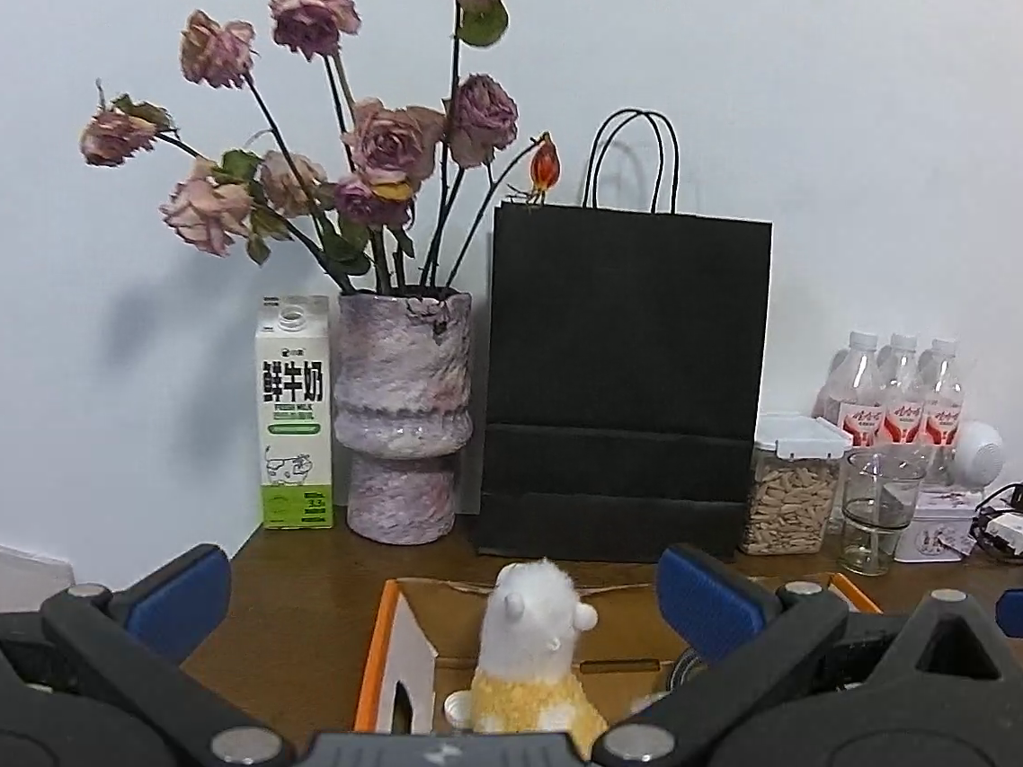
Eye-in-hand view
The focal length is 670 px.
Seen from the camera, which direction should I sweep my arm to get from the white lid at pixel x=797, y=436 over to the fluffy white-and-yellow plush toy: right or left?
Left
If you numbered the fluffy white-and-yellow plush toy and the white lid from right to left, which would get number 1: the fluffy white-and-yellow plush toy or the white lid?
The white lid
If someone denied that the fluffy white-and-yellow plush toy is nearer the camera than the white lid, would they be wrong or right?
Wrong
